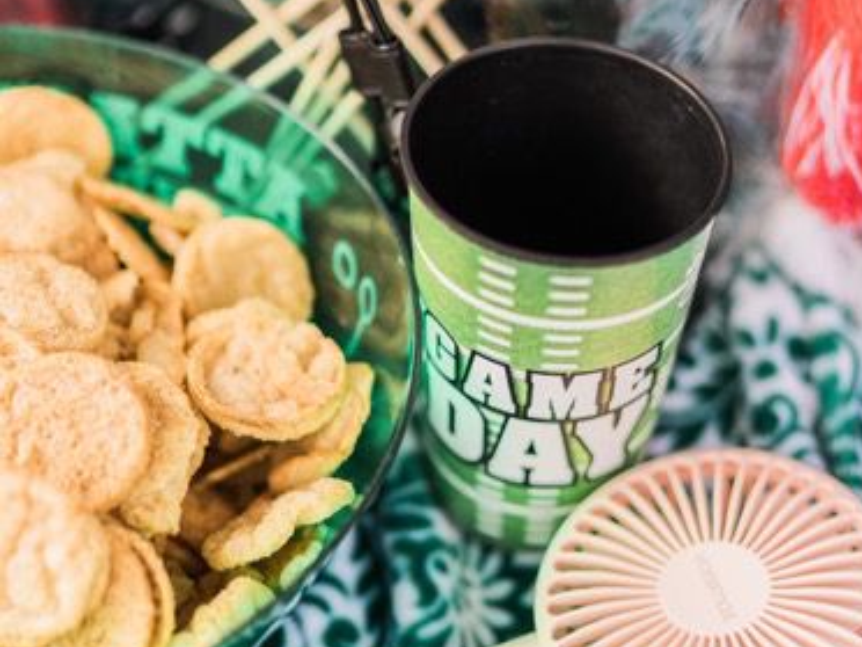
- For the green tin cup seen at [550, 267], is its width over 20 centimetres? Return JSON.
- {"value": false}
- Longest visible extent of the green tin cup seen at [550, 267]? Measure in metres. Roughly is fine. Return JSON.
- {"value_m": 0.15}
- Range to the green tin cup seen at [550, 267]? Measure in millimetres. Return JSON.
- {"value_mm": 620}
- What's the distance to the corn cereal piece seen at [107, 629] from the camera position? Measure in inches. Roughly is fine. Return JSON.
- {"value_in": 24}
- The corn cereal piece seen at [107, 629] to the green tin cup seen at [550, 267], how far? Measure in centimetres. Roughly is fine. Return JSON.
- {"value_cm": 16}
